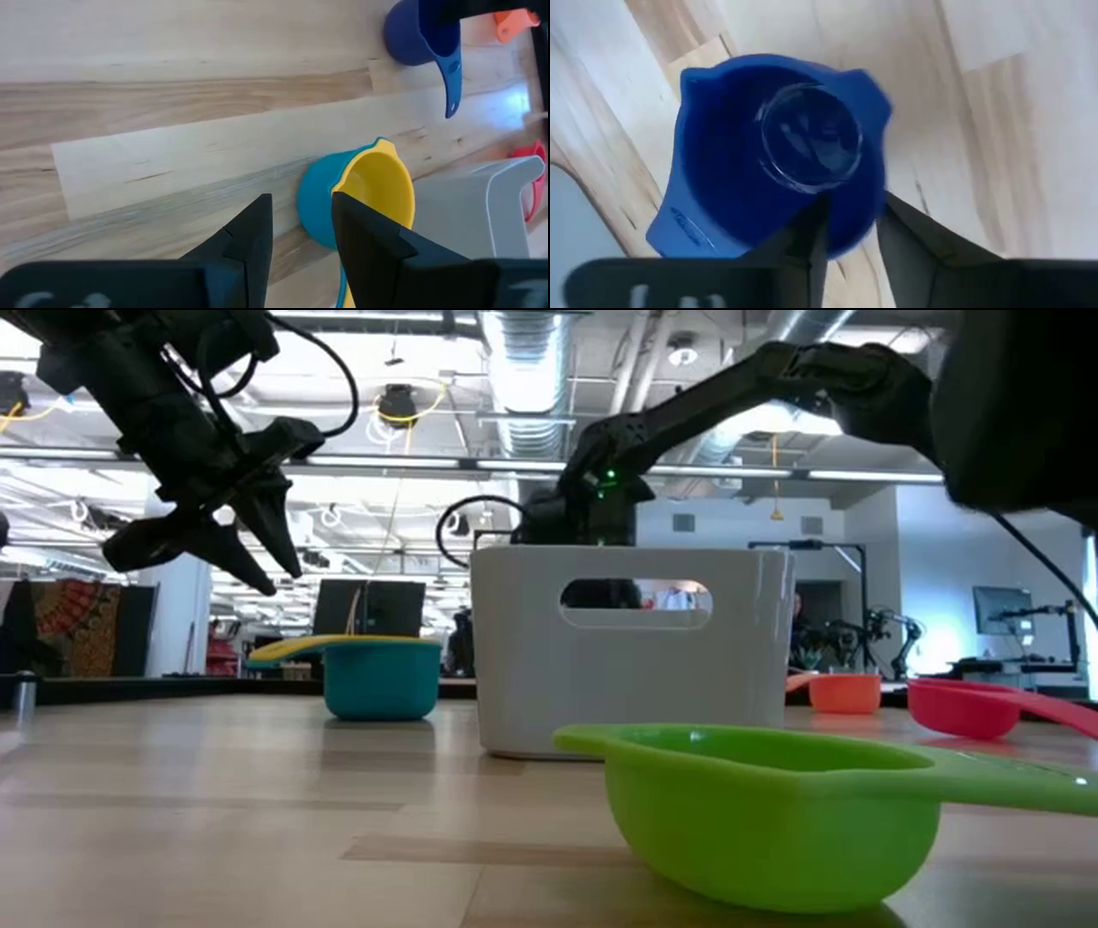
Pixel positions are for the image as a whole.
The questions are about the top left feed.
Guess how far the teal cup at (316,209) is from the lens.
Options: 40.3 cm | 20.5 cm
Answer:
20.5 cm
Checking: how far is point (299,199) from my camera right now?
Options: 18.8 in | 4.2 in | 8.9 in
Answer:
8.9 in
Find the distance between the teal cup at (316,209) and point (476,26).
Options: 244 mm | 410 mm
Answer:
410 mm
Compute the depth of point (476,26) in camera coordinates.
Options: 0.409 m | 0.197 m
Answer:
0.409 m
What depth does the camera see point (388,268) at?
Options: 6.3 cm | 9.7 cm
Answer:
6.3 cm
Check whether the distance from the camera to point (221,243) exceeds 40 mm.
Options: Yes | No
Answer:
Yes
